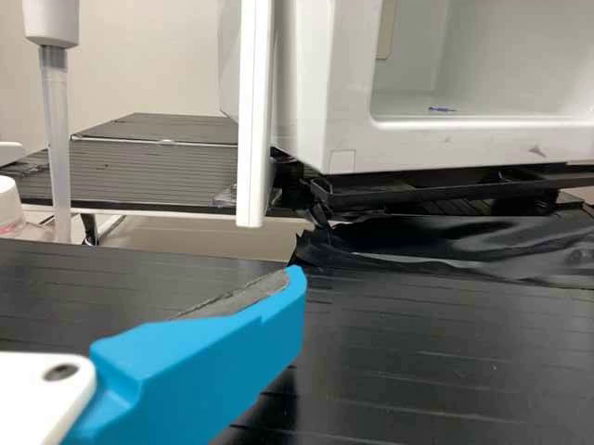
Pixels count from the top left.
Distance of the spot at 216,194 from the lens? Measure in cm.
The camera sees the spot at 216,194 at a depth of 40.0 cm.
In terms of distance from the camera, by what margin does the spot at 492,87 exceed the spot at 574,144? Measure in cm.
In this image, the spot at 492,87 is behind the spot at 574,144 by roughly 13.0 cm.
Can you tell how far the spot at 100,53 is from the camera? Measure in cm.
The camera sees the spot at 100,53 at a depth of 104.0 cm.
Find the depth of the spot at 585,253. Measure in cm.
The camera is separated from the spot at 585,253 by 32.6 cm.
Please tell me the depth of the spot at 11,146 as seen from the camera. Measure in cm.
The range from the camera to the spot at 11,146 is 43.5 cm.
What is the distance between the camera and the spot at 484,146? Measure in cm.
The spot at 484,146 sits 34.1 cm from the camera.
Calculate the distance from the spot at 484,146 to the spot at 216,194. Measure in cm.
From the spot at 484,146 to the spot at 216,194 it is 23.8 cm.
